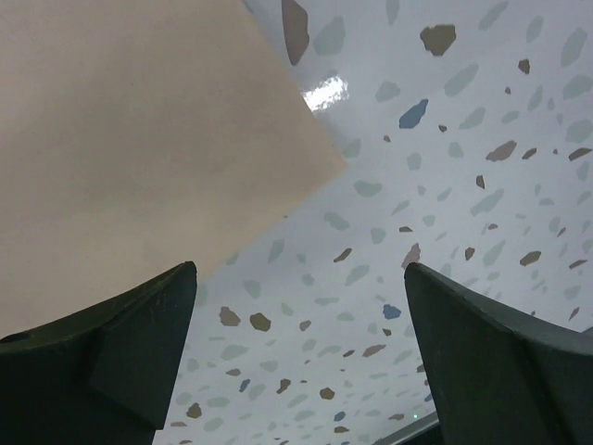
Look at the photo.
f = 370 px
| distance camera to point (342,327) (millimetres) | 279 |
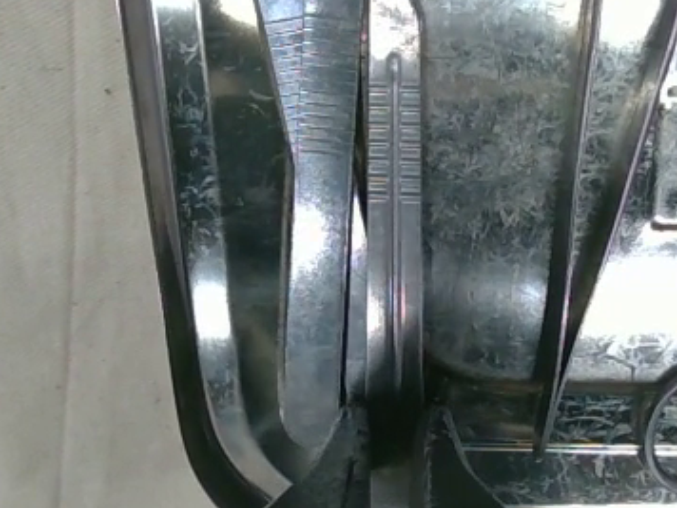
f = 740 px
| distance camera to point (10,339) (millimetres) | 158 |
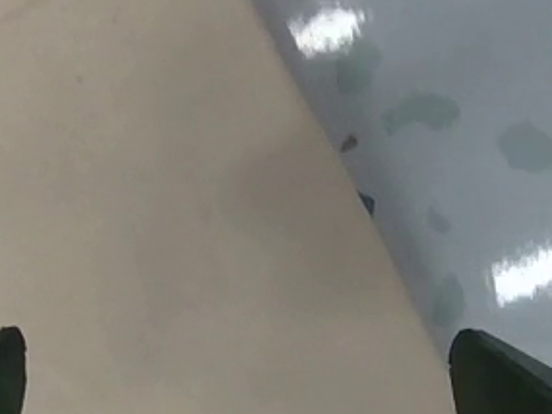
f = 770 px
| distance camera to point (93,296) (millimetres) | 225 |
